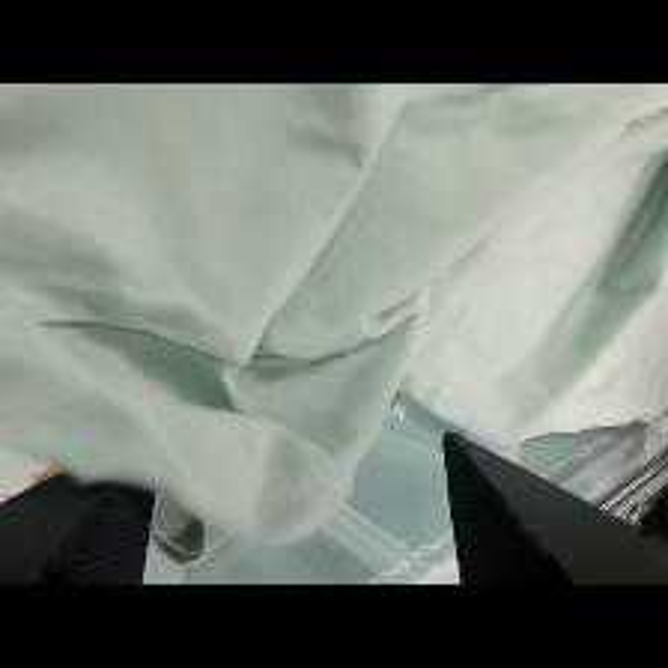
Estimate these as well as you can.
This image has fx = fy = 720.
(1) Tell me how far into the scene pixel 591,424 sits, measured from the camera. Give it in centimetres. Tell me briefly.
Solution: Looks like 48 centimeters.
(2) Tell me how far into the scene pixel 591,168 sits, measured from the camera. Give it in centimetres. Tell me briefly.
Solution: Looks like 35 centimeters.
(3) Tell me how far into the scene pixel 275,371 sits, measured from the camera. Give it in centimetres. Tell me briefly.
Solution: Looks like 25 centimeters.
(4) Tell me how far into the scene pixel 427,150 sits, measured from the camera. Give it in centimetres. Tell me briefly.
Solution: Looks like 26 centimeters.
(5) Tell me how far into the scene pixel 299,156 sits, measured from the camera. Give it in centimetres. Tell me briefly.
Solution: Looks like 22 centimeters.
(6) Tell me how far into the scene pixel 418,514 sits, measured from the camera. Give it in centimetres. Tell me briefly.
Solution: Looks like 36 centimeters.
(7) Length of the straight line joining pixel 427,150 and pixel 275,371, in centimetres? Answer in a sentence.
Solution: I'd say 10 centimeters.
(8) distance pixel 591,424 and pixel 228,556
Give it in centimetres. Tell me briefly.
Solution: 31 centimeters or so.
